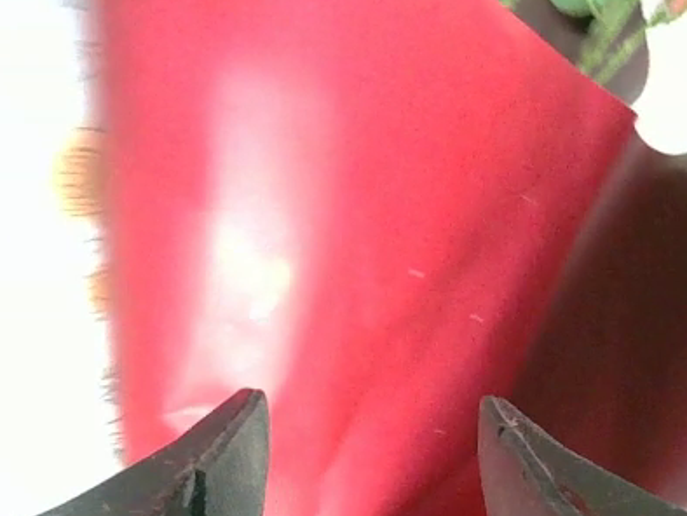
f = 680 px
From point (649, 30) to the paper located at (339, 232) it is 26 cm.
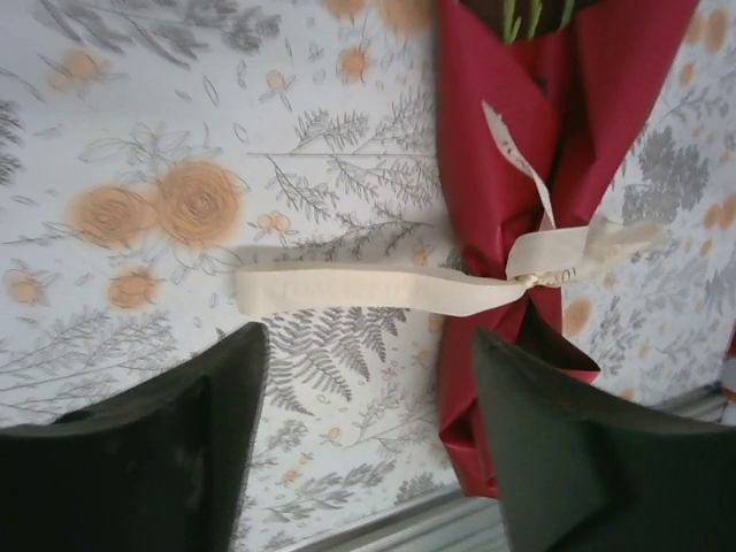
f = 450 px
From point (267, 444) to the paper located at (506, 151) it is 24 cm.
